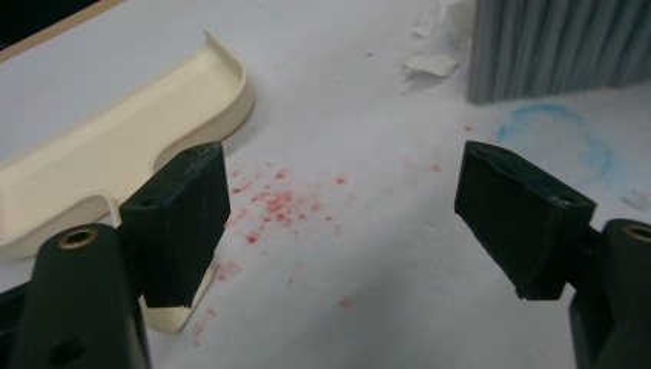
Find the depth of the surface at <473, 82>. around 165 mm
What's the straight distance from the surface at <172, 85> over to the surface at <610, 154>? around 254 mm
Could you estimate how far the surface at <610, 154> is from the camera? around 142 mm
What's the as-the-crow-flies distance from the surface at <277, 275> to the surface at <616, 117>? around 169 mm
